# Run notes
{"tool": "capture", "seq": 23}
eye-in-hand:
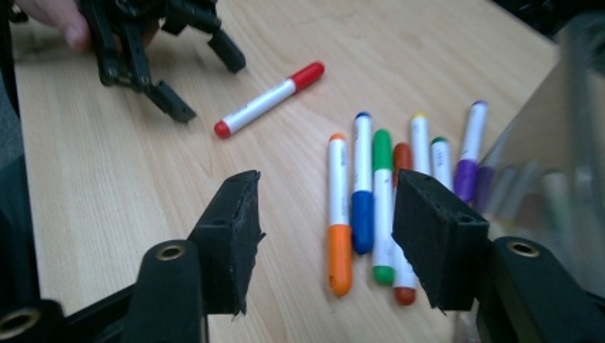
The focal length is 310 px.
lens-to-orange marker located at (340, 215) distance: 22.8 cm
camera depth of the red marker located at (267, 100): 28.8 cm
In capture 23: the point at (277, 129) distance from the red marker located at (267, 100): 2.8 cm
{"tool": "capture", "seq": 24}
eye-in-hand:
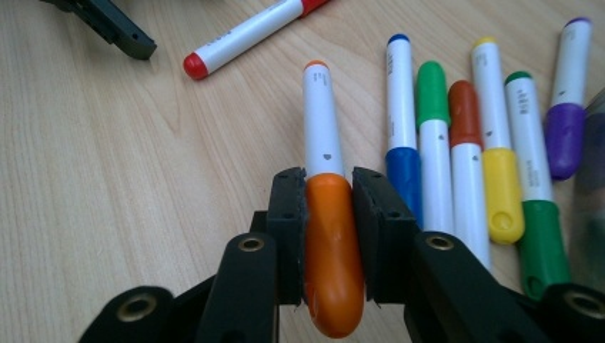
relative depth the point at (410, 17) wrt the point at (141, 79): 3.4 cm
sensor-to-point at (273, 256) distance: 6.4 cm
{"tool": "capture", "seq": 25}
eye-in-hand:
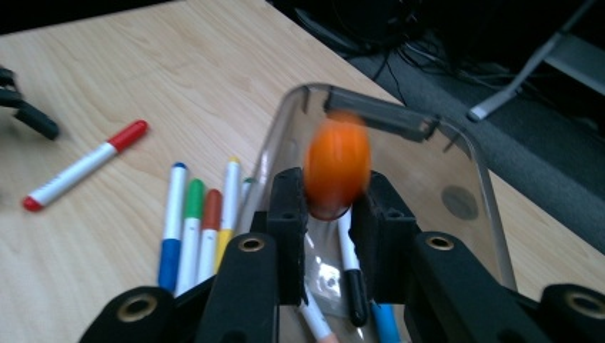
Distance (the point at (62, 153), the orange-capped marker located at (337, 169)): 35.4 cm
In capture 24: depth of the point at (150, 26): 21.4 cm
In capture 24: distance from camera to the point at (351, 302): 7.7 cm
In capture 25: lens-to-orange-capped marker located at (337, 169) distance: 8.4 cm
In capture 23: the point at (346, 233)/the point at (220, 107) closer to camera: The point at (346, 233)
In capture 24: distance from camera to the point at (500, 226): 14.2 cm
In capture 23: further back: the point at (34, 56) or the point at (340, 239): The point at (34, 56)
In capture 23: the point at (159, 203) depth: 23.6 cm
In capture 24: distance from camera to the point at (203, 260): 14.3 cm
